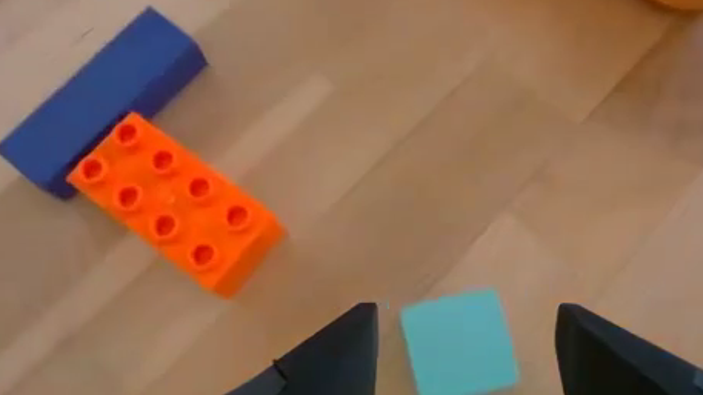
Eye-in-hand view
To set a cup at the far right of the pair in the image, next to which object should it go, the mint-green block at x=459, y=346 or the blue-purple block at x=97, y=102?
The mint-green block
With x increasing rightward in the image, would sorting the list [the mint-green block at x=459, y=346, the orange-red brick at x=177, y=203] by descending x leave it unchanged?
Yes
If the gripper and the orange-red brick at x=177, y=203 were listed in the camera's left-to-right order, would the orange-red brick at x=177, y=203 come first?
Yes
